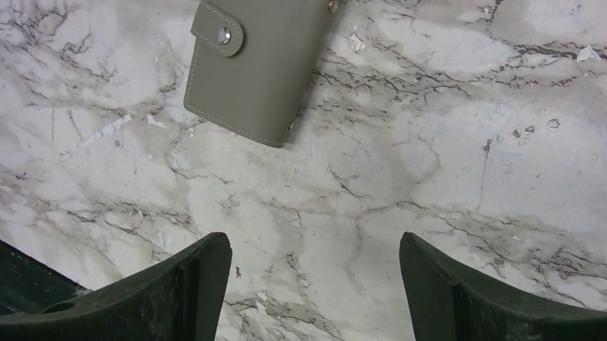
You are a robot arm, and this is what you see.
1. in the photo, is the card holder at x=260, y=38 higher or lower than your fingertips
higher
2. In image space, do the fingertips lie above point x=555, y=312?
yes
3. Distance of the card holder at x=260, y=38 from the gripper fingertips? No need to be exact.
0.12 m
